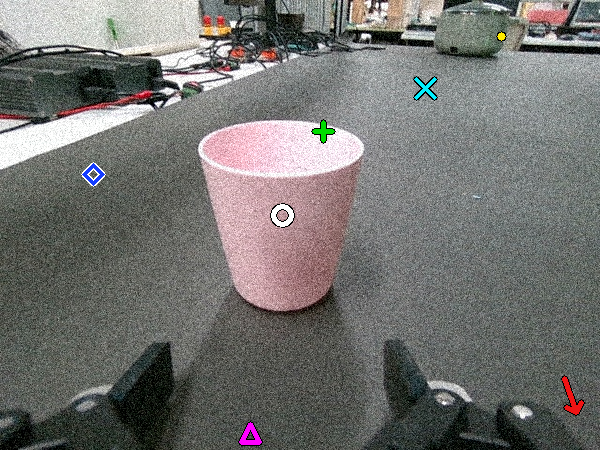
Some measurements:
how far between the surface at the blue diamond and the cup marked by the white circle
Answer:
10.6 inches
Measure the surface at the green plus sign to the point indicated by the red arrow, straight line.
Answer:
6.5 inches
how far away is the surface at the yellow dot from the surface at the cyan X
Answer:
31.4 inches
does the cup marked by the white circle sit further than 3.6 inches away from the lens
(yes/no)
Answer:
Yes
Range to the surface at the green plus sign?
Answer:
7.6 inches
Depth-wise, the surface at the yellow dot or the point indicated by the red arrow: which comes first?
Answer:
The point indicated by the red arrow
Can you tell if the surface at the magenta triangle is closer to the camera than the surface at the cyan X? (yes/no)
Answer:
Yes
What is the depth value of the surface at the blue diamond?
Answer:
13.3 inches
